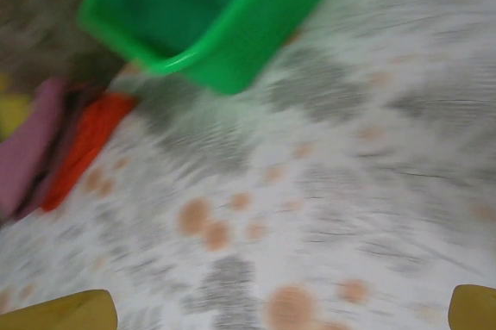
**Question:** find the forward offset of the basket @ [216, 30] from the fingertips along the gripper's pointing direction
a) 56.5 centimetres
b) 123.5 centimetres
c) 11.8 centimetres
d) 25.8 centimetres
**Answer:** d

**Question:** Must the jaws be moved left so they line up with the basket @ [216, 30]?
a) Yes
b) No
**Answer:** a

